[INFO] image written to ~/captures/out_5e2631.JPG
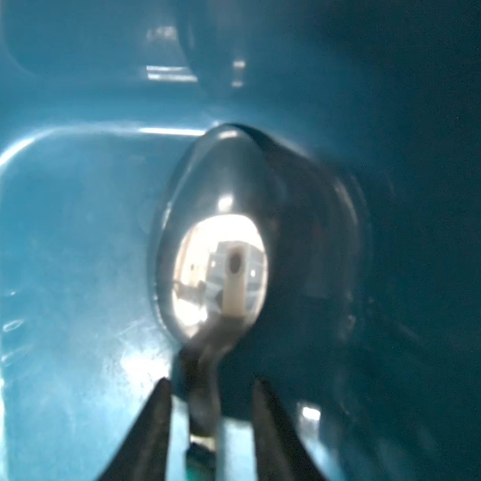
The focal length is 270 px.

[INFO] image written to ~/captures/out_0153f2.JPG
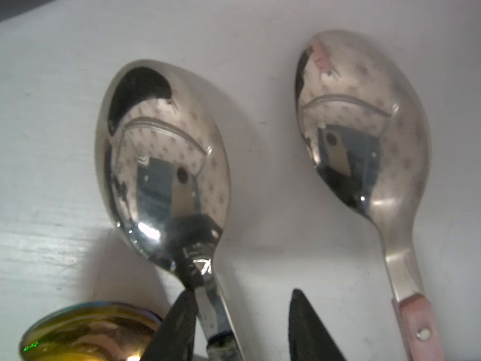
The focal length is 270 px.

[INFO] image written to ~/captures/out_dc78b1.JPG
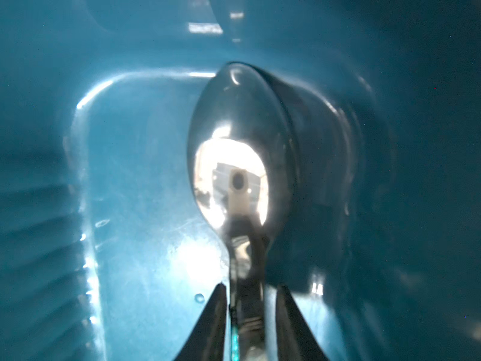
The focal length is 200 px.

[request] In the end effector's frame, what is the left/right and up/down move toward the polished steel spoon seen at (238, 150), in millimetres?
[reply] Move the gripper 3mm to the left and 64mm up.
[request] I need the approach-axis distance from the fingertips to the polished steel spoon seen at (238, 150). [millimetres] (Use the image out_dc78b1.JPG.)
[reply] Around 8mm forward.
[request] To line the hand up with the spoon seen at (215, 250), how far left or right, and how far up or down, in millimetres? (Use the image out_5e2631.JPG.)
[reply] Move 3mm to the right and 53mm up to align with the spoon seen at (215, 250).
